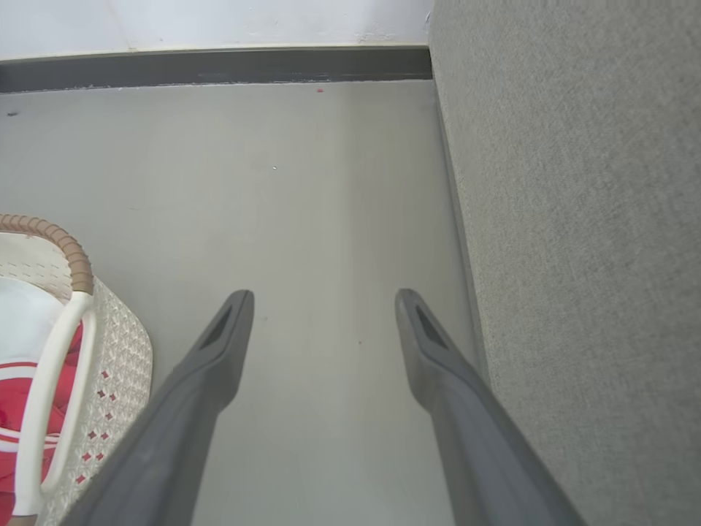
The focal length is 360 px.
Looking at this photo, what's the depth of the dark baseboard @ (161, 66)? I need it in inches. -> 19.3 inches.
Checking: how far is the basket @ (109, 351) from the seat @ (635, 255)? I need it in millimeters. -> 299 millimeters.
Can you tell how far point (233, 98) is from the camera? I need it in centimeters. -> 50.0 centimeters.
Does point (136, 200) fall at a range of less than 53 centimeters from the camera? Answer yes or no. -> Yes.
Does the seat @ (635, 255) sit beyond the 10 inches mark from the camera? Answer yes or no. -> No.
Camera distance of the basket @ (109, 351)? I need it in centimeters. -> 23.5 centimeters.
